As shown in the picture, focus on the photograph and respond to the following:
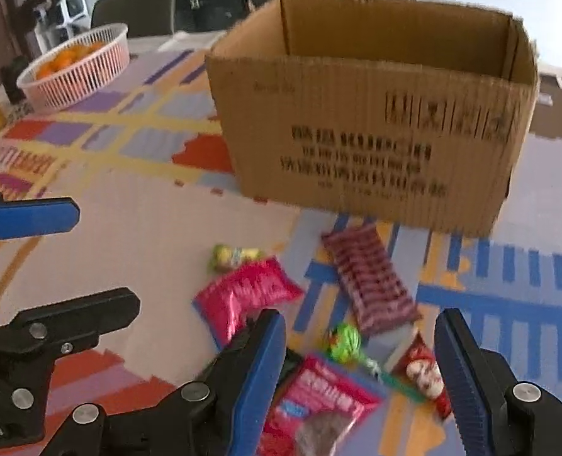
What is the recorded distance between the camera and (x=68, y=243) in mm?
376

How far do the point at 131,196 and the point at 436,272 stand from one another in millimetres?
319

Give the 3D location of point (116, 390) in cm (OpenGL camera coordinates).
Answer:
(-13.0, -12.2, -25.9)

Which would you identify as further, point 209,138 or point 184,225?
point 209,138

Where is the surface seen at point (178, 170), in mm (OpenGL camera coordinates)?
(-117, 62, -423)

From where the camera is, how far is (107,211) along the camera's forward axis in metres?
0.398

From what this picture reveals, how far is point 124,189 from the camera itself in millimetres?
419

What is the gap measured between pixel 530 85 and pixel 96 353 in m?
0.366

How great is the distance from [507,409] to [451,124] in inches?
7.73

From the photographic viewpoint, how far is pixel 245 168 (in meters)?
0.339

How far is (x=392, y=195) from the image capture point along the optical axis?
0.293 meters

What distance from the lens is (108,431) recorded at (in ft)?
0.238

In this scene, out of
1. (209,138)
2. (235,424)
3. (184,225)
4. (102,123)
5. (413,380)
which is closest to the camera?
(235,424)

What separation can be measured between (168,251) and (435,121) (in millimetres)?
249

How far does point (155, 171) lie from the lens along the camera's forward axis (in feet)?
1.411

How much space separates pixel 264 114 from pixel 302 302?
0.466 ft

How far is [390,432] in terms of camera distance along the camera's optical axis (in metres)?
0.210

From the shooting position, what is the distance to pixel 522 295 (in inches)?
9.86

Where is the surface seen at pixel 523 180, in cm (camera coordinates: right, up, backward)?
(23.9, 4.7, -32.9)

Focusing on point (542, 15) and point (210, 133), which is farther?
point (542, 15)

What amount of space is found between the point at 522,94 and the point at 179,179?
339mm

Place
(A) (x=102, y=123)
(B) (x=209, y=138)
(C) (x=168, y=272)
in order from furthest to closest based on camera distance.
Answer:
(A) (x=102, y=123) → (B) (x=209, y=138) → (C) (x=168, y=272)

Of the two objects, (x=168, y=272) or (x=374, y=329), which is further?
(x=168, y=272)
